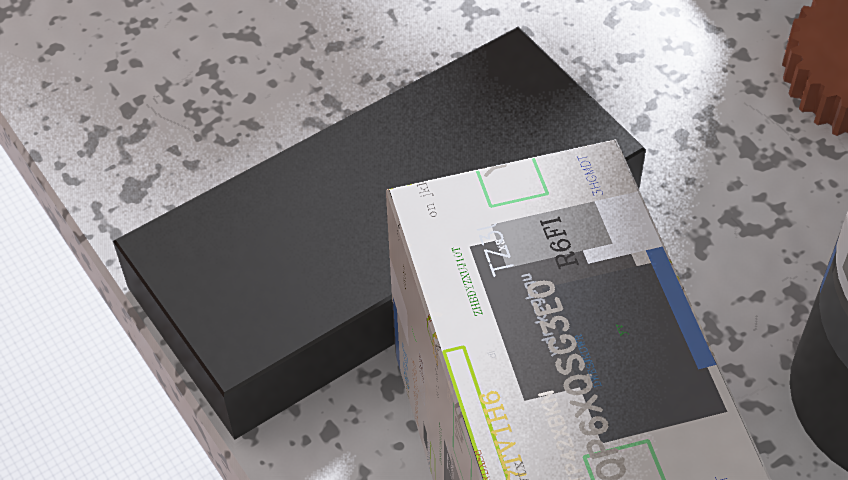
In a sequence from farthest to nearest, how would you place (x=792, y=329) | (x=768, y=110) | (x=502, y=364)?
(x=768, y=110) → (x=792, y=329) → (x=502, y=364)

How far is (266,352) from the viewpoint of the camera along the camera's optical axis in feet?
1.24

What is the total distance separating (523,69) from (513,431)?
0.16 m

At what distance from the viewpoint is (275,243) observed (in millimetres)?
400

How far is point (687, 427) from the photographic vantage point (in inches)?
11.99

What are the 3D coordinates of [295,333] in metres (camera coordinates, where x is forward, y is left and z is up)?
(0.382, 0.034, -0.025)

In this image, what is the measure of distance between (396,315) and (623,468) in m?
0.10

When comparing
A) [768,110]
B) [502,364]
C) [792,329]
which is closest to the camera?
[502,364]

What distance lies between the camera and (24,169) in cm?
46.7

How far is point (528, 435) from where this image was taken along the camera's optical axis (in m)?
0.30

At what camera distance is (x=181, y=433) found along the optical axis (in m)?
1.39

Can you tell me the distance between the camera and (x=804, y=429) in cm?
39.1

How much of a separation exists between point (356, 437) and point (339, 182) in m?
0.07

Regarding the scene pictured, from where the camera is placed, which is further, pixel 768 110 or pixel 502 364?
pixel 768 110

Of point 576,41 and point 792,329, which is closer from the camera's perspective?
point 792,329

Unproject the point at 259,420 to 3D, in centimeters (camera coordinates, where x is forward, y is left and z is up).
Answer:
(39.2, 4.5, -5.0)

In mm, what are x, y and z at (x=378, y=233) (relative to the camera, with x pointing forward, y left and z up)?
(401, 13, 2)

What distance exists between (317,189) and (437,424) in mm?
94

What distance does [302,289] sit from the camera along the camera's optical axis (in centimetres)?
39.0

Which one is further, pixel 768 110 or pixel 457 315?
pixel 768 110

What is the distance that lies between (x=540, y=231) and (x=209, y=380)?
0.335ft

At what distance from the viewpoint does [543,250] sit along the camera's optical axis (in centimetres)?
33.2

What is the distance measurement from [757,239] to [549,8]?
11.4cm
